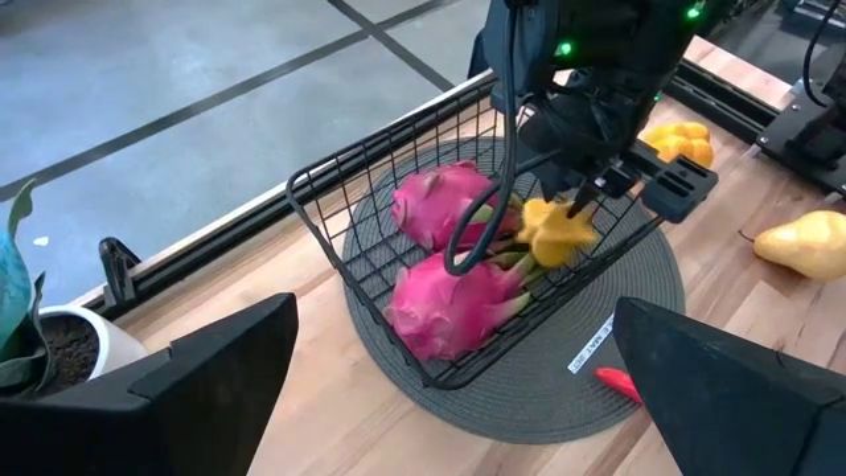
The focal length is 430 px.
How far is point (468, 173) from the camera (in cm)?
43.5
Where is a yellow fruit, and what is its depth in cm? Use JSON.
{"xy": [555, 229], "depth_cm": 41.3}
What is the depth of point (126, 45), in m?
2.136
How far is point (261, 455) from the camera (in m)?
0.362
